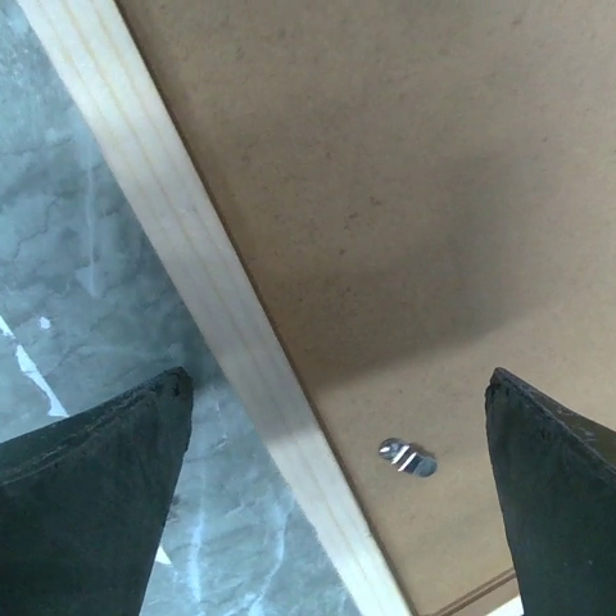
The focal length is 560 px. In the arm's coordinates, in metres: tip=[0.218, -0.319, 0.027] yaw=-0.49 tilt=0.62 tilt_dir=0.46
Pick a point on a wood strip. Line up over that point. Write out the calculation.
Wood strip: pixel (80, 28)
Where the gripper would land: (326, 365)
Offset right in the picture ≈ -0.050 m
Offset up in the picture ≈ 0.082 m
Picture right, in the arm's axes = (cos(yaw), sin(yaw)) = (cos(-0.49), sin(-0.49)) = (0.882, -0.471)
Picture up, in the arm's axes = (-sin(yaw), cos(yaw)) = (0.471, 0.882)
Move = offset right × picture right + offset up × picture up = -0.050 × (0.882, -0.471) + 0.082 × (0.471, 0.882) = (-0.005, 0.096) m
Goal = tip + move = (0.218, -0.319) + (-0.005, 0.096) = (0.213, -0.223) m
Length of the move = √((-0.005)² + 0.096²) = 0.096 m
Lined up to begin with (within 0.02 m)? 0.096 ≥ 0.02, so no
